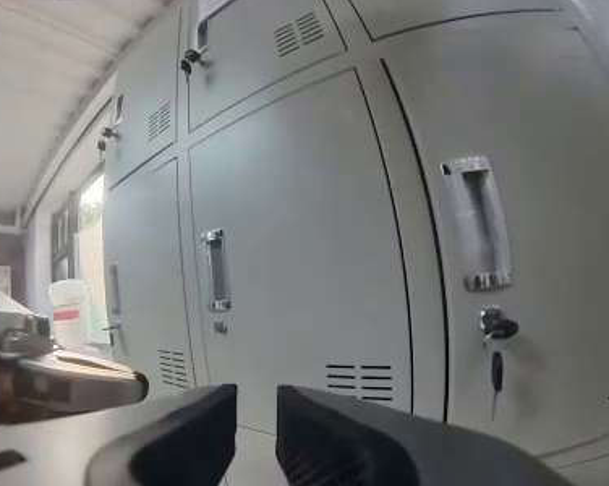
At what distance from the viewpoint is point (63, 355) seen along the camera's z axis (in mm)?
146

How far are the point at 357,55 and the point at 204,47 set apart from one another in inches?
11.57

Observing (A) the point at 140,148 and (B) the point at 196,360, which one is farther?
(A) the point at 140,148

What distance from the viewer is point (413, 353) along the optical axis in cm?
21.4

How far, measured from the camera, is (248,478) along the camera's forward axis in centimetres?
25.5

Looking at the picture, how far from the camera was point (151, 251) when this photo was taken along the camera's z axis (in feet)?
1.21

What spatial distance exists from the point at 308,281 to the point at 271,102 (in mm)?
232

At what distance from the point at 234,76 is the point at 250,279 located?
30.4cm

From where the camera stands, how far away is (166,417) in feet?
0.19

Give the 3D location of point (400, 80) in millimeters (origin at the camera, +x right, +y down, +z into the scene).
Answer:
(106, -172, 238)

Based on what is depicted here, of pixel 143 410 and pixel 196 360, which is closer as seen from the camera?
pixel 143 410

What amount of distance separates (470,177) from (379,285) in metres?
0.13

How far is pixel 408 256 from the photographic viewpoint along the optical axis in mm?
227

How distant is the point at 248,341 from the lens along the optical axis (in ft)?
0.92

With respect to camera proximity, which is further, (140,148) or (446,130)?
(140,148)

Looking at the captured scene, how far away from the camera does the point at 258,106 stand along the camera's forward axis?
1.007ft

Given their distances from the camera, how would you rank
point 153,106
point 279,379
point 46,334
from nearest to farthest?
point 46,334 < point 279,379 < point 153,106

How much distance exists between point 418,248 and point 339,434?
0.633 feet

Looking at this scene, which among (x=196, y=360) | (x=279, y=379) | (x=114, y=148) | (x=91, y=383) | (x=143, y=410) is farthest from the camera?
(x=114, y=148)

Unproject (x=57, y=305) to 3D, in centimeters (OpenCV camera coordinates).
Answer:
(-157.5, 36.6, 105.7)

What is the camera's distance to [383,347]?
0.738 feet

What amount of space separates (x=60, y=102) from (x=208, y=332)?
2.50 m

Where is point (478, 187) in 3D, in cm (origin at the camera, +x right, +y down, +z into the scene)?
(14.8, -4.9, 19.3)
